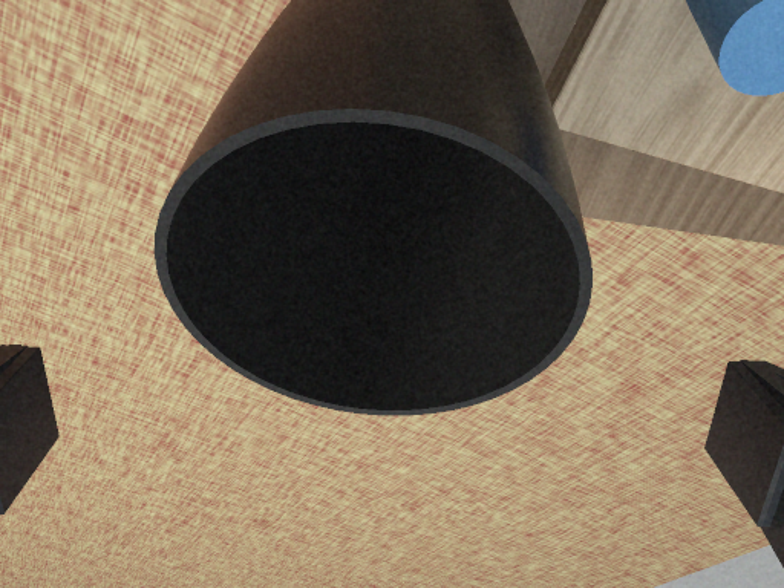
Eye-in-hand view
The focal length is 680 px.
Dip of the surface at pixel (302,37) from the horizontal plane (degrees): 86 deg
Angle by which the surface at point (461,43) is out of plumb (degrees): 4 deg
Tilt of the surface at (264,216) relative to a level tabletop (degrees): 85 deg
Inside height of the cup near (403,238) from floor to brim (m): 0.115 metres
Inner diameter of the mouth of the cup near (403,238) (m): 0.079 metres
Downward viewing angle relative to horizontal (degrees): 43 deg
